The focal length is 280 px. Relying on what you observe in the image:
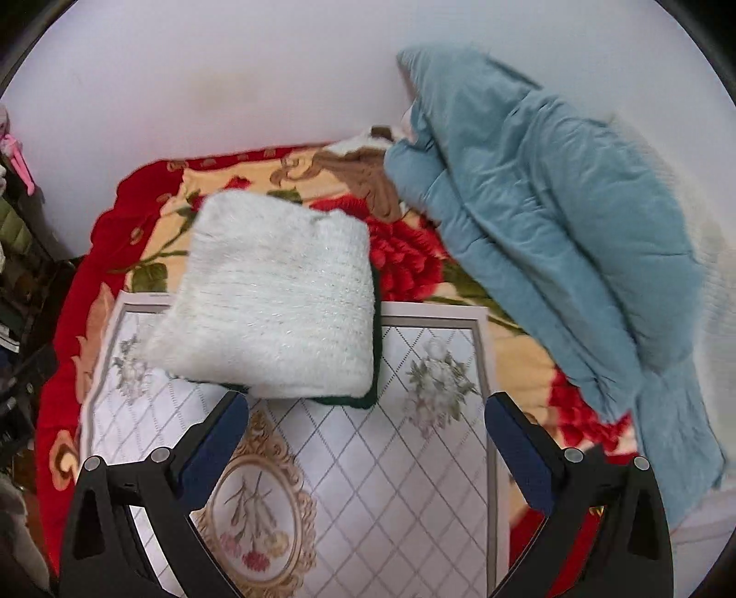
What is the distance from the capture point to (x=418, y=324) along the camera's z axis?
21.75 inches

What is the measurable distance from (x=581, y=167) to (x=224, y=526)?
2.817 feet

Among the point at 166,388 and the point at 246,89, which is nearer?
the point at 166,388

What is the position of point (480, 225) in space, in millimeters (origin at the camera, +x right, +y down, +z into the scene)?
(215, -158, 499)

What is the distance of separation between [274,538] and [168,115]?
1.18 metres

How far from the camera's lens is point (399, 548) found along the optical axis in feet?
1.08

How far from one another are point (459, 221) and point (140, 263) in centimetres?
81.7

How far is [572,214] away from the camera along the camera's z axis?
0.35 metres

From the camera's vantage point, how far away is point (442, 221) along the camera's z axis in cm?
53.4

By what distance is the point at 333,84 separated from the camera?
65.7 cm

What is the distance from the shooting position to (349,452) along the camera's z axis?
410mm

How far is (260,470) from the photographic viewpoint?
0.38 m

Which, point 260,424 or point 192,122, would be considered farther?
point 192,122

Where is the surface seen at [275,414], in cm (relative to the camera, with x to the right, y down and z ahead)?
(-15.7, 18.0, 43.4)

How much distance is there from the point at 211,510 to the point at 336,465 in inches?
9.63

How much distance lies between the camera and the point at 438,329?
54.9 cm

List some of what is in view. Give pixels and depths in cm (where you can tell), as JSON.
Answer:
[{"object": "rumpled light blue quilt", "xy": [552, 239]}, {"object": "red floral blanket", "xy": [405, 258]}, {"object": "folded white fuzzy sweater", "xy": [281, 304]}, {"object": "white patterned mat", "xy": [382, 460], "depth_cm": 40.6}]

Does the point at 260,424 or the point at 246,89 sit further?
the point at 246,89
